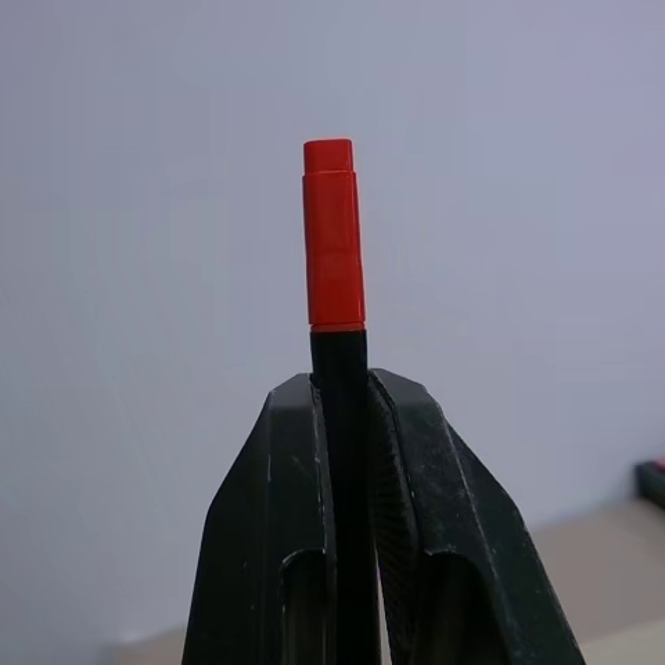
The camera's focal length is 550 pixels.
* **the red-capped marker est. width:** 1.0 cm.
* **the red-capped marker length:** 3.6 cm.
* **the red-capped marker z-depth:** 9.9 cm.
